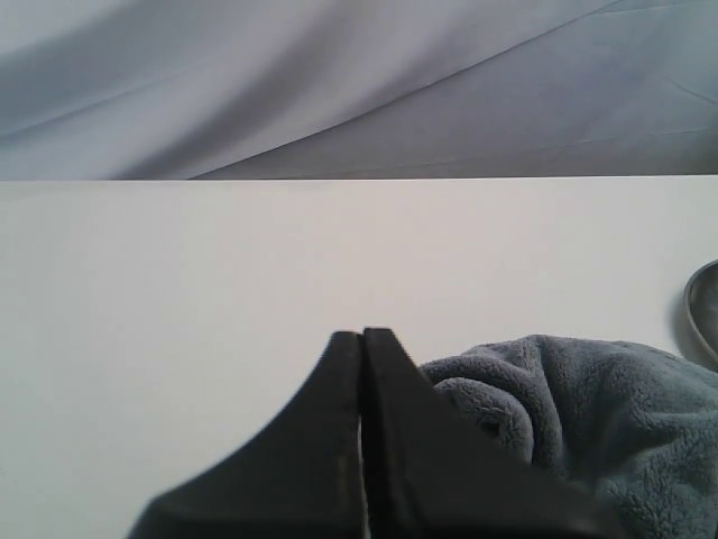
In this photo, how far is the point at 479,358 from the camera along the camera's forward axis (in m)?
0.29

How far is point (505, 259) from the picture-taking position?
0.53m

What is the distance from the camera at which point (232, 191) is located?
0.67m

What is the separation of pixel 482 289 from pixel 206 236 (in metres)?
0.28

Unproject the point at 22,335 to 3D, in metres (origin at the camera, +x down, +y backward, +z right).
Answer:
(0.071, -0.441, -0.264)

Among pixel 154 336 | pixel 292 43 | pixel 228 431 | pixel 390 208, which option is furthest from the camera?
pixel 292 43

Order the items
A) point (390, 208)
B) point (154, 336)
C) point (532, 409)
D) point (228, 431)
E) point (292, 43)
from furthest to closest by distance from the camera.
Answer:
point (292, 43) → point (390, 208) → point (154, 336) → point (228, 431) → point (532, 409)

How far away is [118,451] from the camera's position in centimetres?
34.4

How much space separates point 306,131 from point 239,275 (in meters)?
0.63

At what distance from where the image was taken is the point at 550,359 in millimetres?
300

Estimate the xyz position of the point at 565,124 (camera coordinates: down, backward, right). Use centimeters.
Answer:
(-24.2, -111.5, 41.9)

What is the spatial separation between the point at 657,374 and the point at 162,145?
3.236 feet

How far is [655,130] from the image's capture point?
1.12 metres

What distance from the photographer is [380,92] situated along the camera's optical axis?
1.06m

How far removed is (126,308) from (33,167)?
773 mm

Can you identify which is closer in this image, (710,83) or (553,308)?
(553,308)

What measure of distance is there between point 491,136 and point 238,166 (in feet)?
1.70

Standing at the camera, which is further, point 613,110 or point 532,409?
point 613,110

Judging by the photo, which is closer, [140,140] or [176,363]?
[176,363]

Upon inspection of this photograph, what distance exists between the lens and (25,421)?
0.37 meters

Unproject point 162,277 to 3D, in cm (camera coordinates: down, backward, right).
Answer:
(3.0, -51.0, -17.9)

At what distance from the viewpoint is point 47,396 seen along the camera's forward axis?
0.38 meters

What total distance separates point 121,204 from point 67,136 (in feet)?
1.71
